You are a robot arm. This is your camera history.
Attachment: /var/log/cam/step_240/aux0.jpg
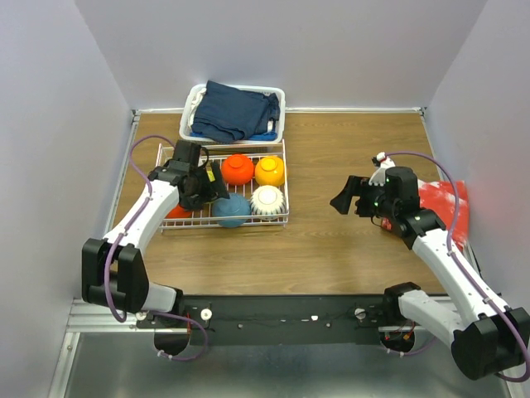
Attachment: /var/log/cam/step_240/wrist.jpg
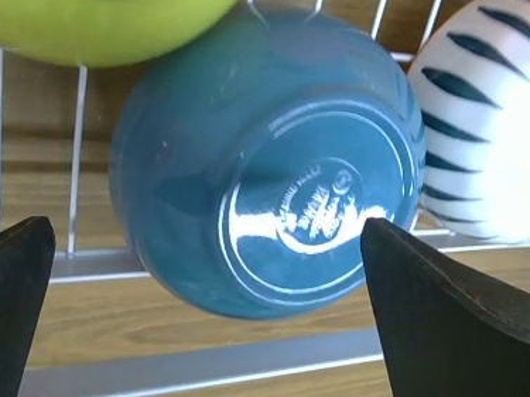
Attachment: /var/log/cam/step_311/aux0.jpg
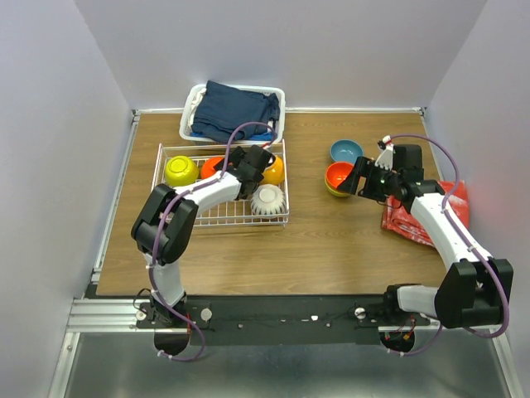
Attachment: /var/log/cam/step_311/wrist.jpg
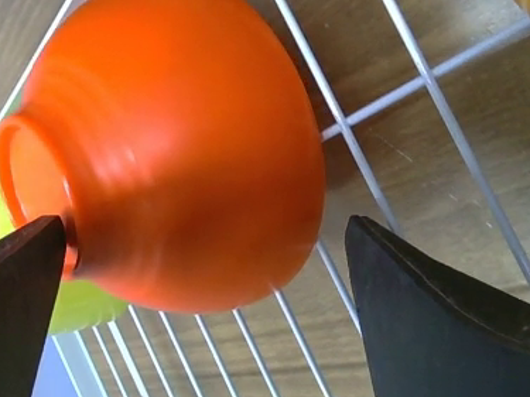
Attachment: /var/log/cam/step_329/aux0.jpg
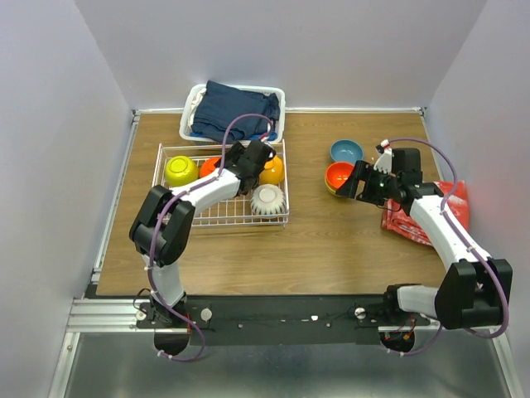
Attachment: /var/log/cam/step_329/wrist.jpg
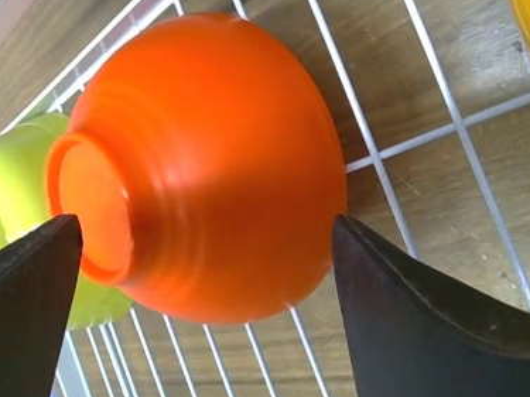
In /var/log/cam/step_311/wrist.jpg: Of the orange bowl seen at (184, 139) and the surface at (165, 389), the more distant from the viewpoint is the surface at (165, 389).
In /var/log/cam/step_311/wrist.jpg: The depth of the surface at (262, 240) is 15 cm.
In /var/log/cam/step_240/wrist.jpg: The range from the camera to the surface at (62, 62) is 14 cm.
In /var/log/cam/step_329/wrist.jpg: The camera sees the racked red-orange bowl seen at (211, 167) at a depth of 15 cm.
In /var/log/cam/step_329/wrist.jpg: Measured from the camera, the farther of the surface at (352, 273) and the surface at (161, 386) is the surface at (161, 386).
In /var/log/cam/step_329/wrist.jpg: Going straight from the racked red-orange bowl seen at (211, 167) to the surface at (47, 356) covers 6 cm.
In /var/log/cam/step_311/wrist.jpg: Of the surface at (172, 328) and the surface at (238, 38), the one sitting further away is the surface at (172, 328).
